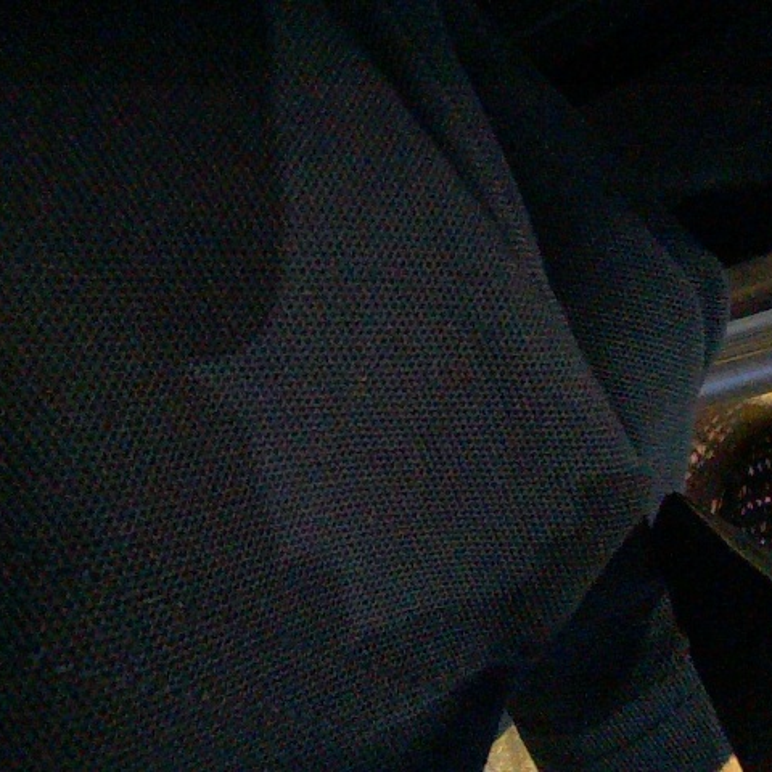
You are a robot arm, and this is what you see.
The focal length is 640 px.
- Q: in the end effector's frame, how should the end effector translate to align with the clothes at x=216, y=404?
- Correction is 0.022 meters to the left and 0.032 meters up.
